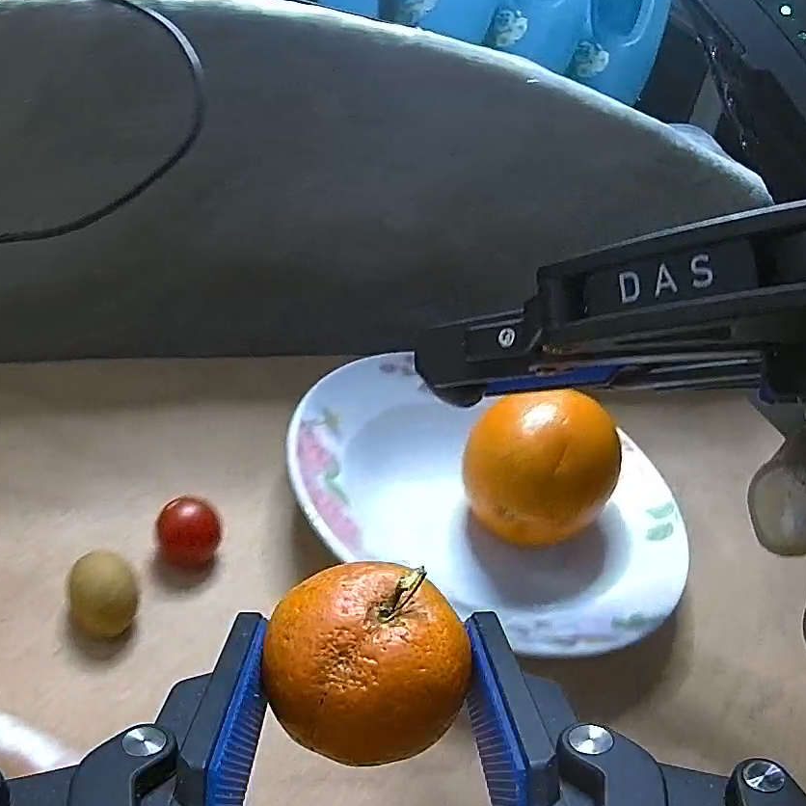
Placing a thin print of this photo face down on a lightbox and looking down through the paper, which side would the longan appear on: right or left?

right

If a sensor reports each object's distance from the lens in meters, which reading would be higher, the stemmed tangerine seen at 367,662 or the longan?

the longan

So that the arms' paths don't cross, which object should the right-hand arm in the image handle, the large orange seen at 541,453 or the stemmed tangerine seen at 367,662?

the large orange

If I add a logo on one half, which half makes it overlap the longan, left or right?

left

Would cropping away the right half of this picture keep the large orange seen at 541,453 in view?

no

